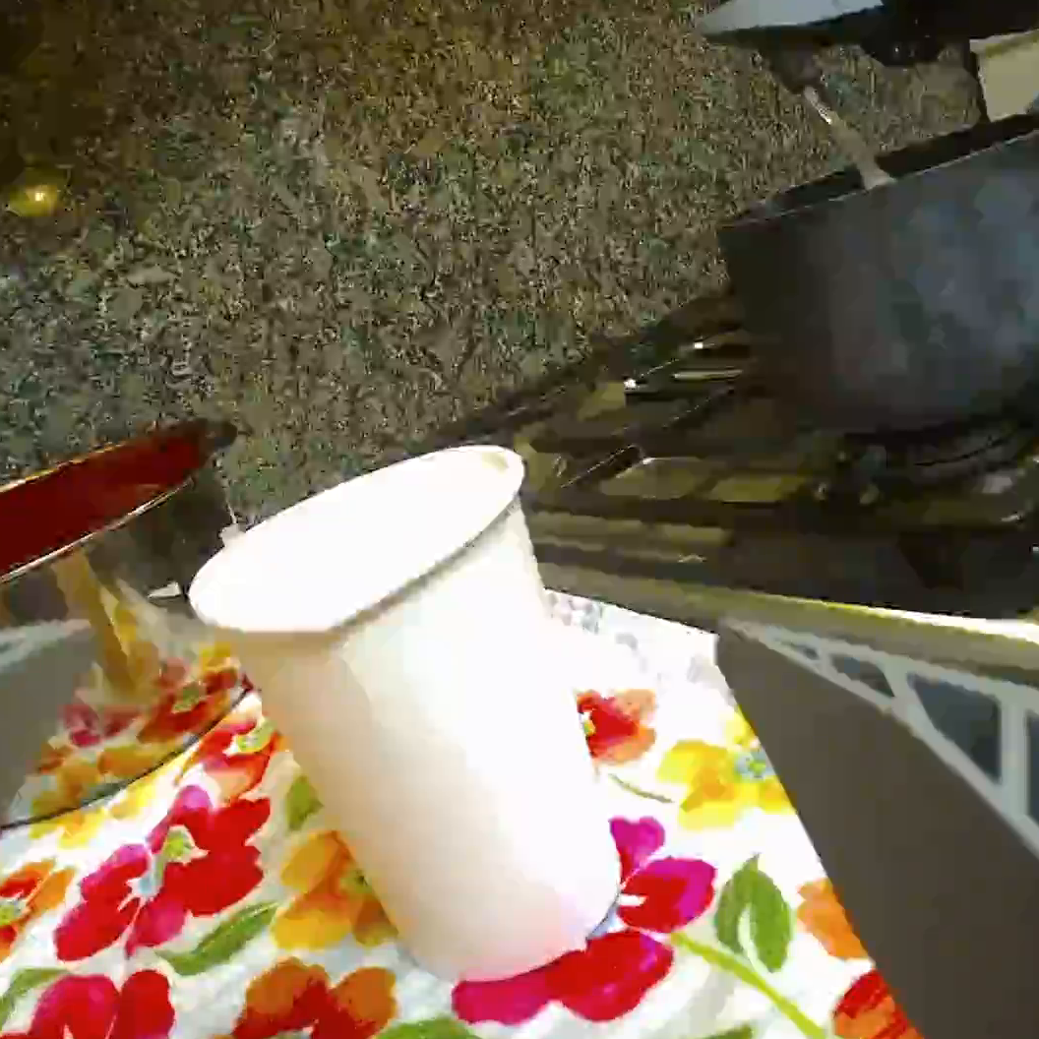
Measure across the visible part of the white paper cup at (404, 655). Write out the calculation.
Actual span ≈ 12.8 cm
Opposite edges: (337, 485), (528, 970)
Span in the image = sqrt((528 - 337)^2 + (970 - 485)^2) = 521 px
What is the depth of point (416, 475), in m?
0.261
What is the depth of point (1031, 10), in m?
0.420
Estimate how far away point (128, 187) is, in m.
0.678
